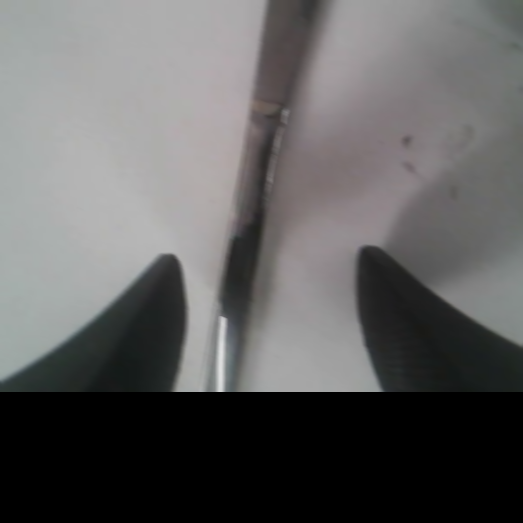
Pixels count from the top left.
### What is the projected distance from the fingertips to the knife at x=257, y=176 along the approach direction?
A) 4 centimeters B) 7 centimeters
A) 4 centimeters

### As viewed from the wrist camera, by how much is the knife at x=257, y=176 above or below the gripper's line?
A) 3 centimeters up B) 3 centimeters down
A) 3 centimeters up

